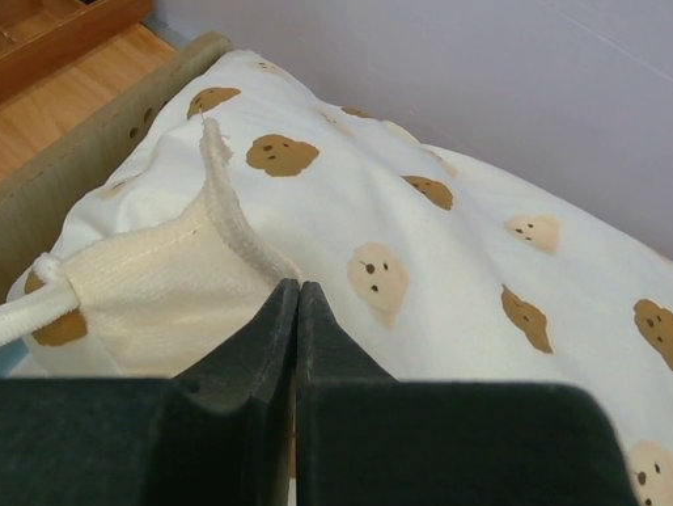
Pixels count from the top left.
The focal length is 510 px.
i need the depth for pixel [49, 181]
About 12.0 in.
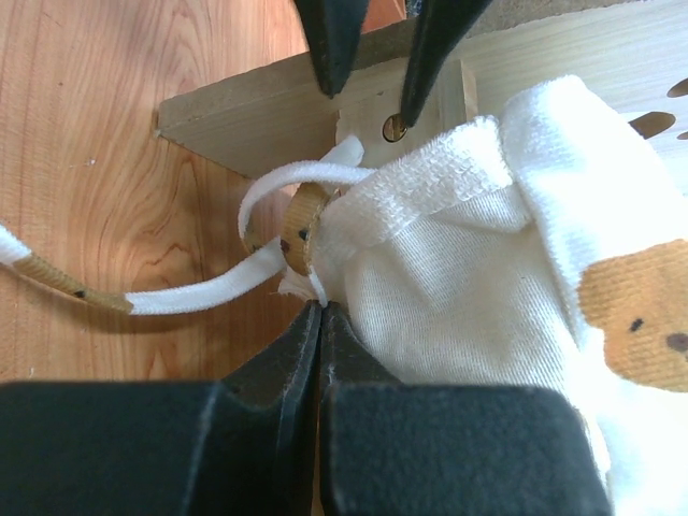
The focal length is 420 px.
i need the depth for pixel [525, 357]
About 3.5 in.
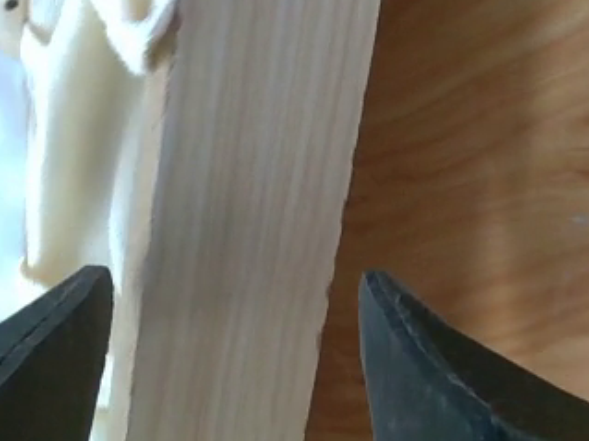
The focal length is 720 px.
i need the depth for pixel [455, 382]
About 3.5 in.
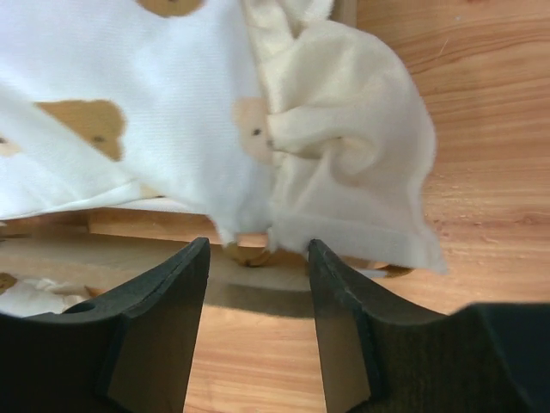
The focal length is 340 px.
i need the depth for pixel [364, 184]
About 6.6 in.
